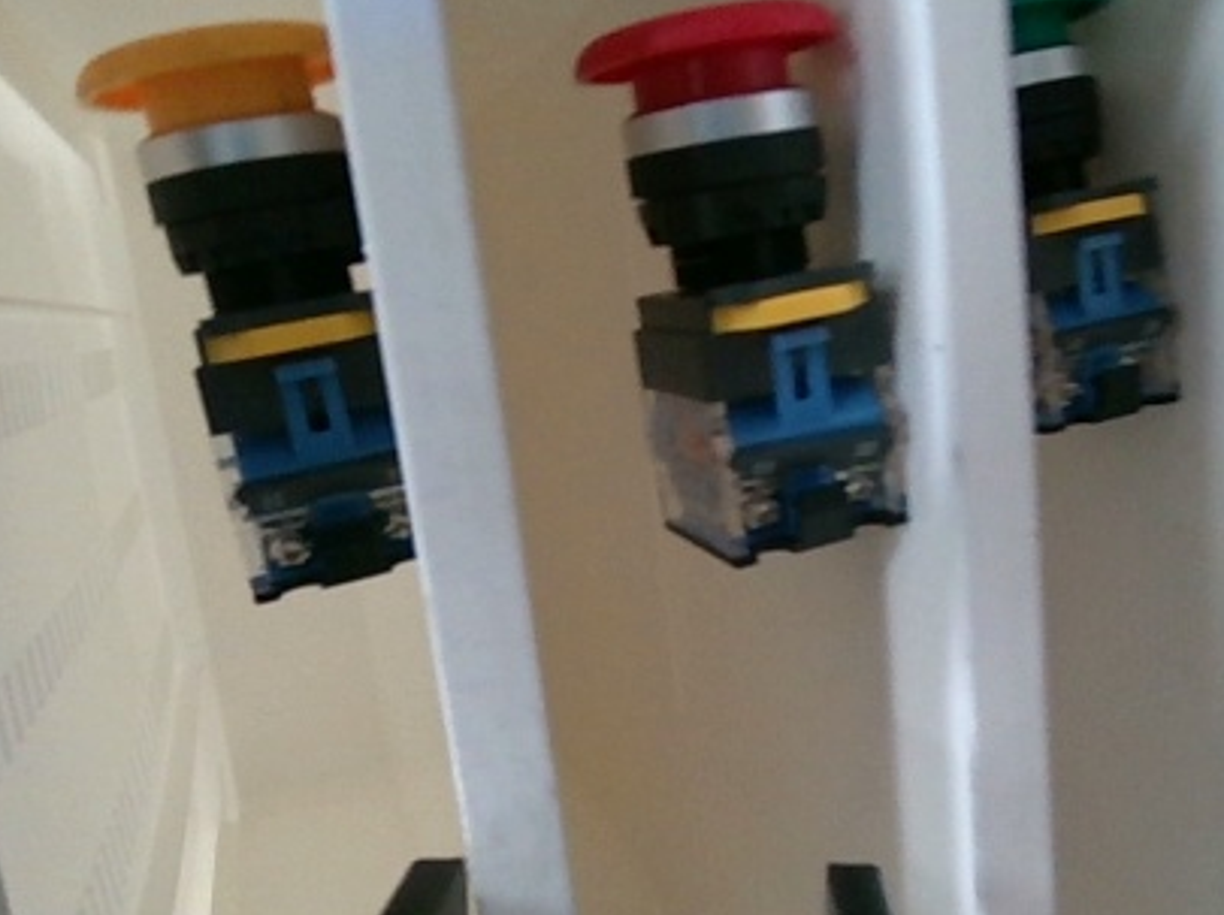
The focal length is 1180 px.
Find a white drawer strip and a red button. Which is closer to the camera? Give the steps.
White drawer strip: pixel (448, 545), depth: about 12.7 cm
Red button: pixel (720, 58), depth: about 16.1 cm
Compare the depths: 12.7 < 16.1
Closer to the camera: white drawer strip
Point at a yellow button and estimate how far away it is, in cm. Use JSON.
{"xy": [225, 73], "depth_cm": 15.4}
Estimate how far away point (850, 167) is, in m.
0.165
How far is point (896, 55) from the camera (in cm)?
14.7
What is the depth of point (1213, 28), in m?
0.184
